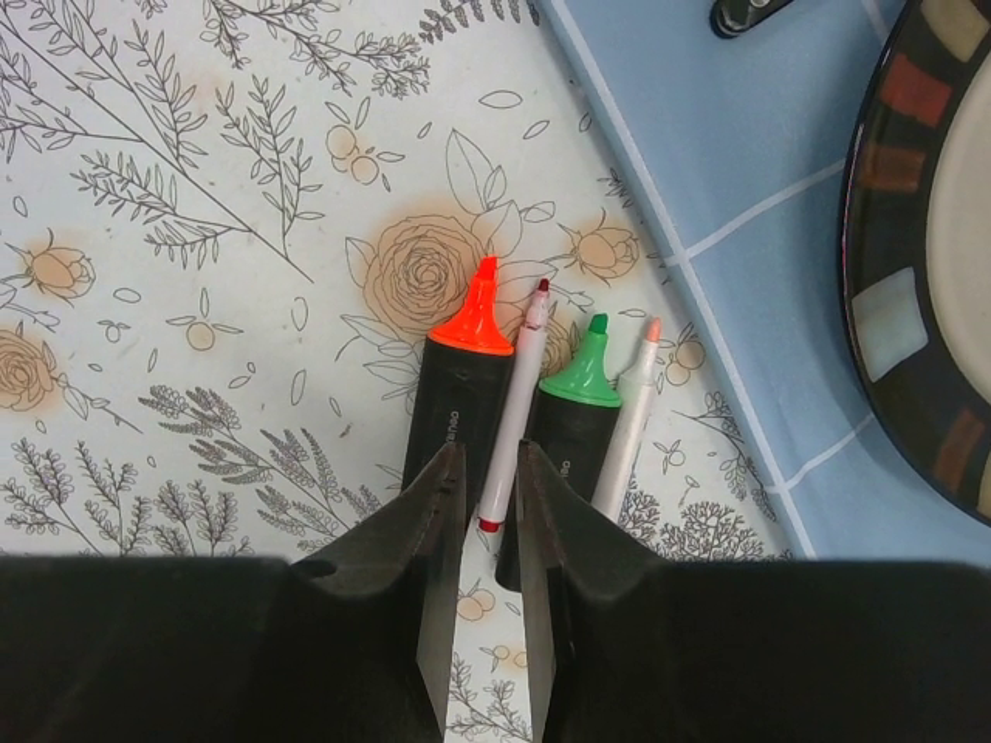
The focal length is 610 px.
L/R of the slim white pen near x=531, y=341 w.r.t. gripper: Right
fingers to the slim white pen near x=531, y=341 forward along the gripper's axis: 5 cm
